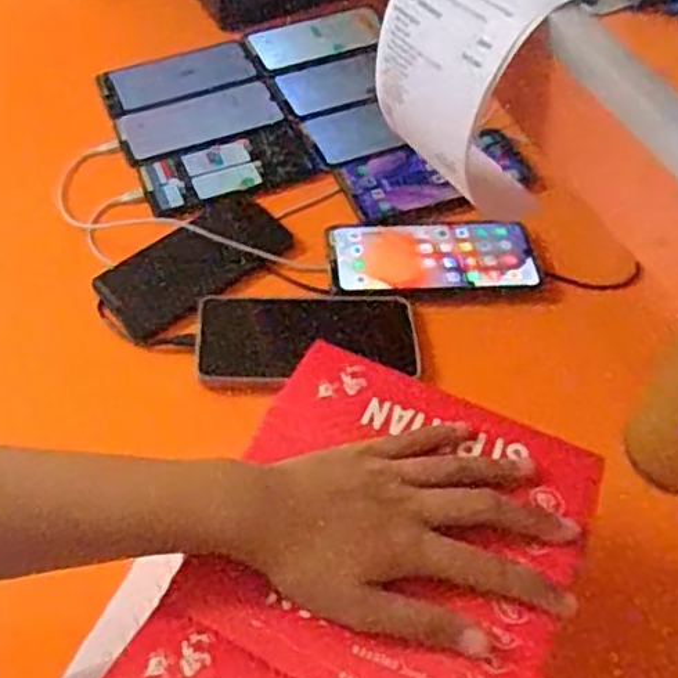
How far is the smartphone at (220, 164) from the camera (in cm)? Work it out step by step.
Opposite edges: (145, 195), (311, 146)
Physical span parallel to the image plane ~ 16.6 cm
Span in pixels = sqrt((311 - 145)**2 + (195 - 146)**2) = 173 px
Focal length ~ 800 px
Distance = focal length * physical span / span in pixels = 800 * 16.6 / 173 = 76.8 cm
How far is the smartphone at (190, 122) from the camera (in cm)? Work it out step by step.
Opposite edges: (121, 145), (277, 101)
Physical span parallel to the image plane ~ 16.6 cm
Span in pixels = sqrt((277 - 121)**2 + (145 - 101)**2) = 162 px
Distance = focal length * physical span / span in pixels = 800 * 16.6 / 162 = 82.0 cm
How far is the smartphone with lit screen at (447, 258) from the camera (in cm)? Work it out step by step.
Opposite edges: (328, 261), (536, 256)
Physical span parallel to the image plane ~ 17.7 cm
Span in pixels = sqrt((536 - 328)**2 + (261 - 256)**2) = 208 px
Distance = focal length * physical span / span in pixels = 800 * 17.7 / 208 = 68.1 cm
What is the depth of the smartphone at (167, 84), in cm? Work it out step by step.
Opposite edges: (101, 99), (251, 57)
Physical span parallel to the image plane ~ 16.9 cm
Span in pixels = sqrt((251 - 101)**2 + (99 - 57)**2) = 156 px
Distance = focal length * physical span / span in pixels = 800 * 16.9 / 156 = 86.7 cm
